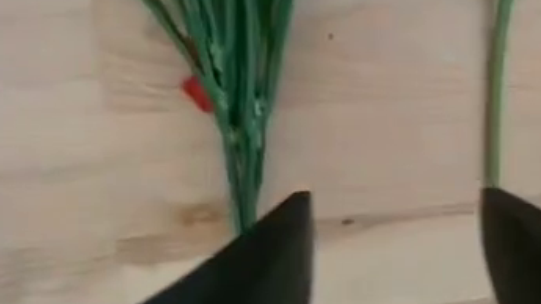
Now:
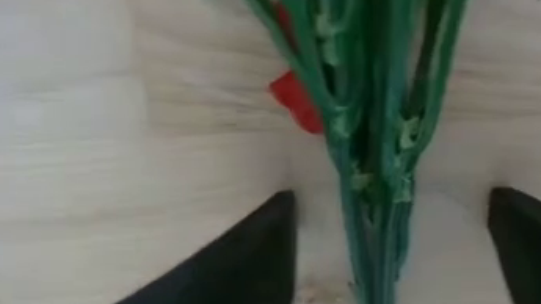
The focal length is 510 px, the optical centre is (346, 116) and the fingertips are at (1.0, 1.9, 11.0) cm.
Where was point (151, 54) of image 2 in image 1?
[108, 65]
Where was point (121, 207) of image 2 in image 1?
[82, 160]
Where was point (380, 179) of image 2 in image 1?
[244, 134]
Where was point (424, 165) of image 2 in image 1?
[268, 130]
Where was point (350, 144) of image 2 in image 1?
[228, 114]
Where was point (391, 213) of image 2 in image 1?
[251, 156]
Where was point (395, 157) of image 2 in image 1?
[253, 120]
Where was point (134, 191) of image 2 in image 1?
[91, 150]
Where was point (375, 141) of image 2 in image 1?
[242, 114]
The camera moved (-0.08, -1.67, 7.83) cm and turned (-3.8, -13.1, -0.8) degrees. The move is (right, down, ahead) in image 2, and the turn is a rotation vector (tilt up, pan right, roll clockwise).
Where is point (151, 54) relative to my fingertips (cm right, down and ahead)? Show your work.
In image 1: (108, 65)
Lens distortion: small
Without the rotation = (108, 65) rotated by (3.8, 13.1, 0.8) degrees = (238, 33)
Parallax in x = 238 - 151 = 87 px
Pixels from centre = 238 - 346 = -108 px
Depth = (focal length * move right - pixels from centre * move ahead) / parallax = (510 * (-0.08) - (-108) * 7.83) / 87 = (-40.8 - (-845.64)) / 87 = 804.84 / 87 = 9.3 cm
Right of the camera = (x - centre x) * depth / focal length = (151 - 346) * 9.3 / 510 = -3.6 cm
Down from the camera = (y - centre y) * depth / focal length = (54 - 116) * 9.3 / 510 = -1.1 cm
From the fingertips = (right, down, depth) - fingertips = (-3.6, -1.1, 9.3) - (1.0, 1.9, 11.0) = (-4.6, -3.0, -1.7) cm
Between the fingers? no
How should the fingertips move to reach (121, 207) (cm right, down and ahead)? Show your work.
In image 1: (82, 160)
Lens distortion: small
Without the rotation = (82, 160) rotated by (3.8, 13.1, 0.8) degrees = (217, 121)
Parallax in x = 217 - 121 = 96 px
Pixels from centre = 217 - 346 = -129 px
Depth = (focal length * move right - pixels from centre * move ahead) / parallax = (510 * (-0.08) - (-129) * 7.83) / 96 = (-40.8 - (-1010.07)) / 96 = 969.27 / 96 = 10.1 cm
Right of the camera = (x - centre x) * depth / focal length = (121 - 346) * 10.1 / 510 = -4.5 cm
Down from the camera = (y - centre y) * depth / focal length = (207 - 116) * 10.1 / 510 = 1.8 cm
From the fingertips = (right, down, depth) - fingertips = (-4.5, 1.8, 10.1) - (1.0, 1.9, 11.0) = (-5.5, -0.1, -0.9) cm
Between the fingers? no
